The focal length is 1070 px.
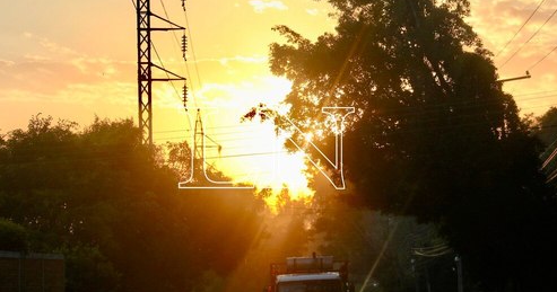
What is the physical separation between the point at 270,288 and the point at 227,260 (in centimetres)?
2970

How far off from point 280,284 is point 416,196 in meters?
11.7

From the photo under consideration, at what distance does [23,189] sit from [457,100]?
2123cm

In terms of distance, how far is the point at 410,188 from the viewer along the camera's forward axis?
49.4m

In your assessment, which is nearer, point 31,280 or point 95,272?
point 31,280

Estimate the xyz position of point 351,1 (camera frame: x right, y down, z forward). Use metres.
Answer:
(3.75, -7.38, 54.69)

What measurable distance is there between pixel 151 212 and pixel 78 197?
4045 millimetres

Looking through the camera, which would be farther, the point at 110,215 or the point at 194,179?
the point at 194,179

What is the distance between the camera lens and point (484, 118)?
51271 mm

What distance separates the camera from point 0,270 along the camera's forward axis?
28.2 meters

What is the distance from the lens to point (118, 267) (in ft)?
163

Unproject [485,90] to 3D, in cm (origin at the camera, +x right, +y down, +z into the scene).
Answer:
(991, -265, 5140)

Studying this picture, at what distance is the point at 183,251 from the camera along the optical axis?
5488cm

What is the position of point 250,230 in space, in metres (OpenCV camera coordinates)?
(-1.97, 5.90, 74.41)

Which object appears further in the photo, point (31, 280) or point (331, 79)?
point (331, 79)

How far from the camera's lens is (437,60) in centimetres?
5332

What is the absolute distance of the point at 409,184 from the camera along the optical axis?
4969 centimetres

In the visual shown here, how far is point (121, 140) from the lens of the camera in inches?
2060

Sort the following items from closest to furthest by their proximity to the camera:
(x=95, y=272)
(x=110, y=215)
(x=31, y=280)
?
1. (x=31, y=280)
2. (x=95, y=272)
3. (x=110, y=215)

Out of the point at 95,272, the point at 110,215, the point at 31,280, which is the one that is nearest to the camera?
the point at 31,280

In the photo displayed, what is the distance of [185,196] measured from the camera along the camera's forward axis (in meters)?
62.8

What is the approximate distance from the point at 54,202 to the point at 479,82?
20.8 m

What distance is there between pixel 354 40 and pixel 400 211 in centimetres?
894
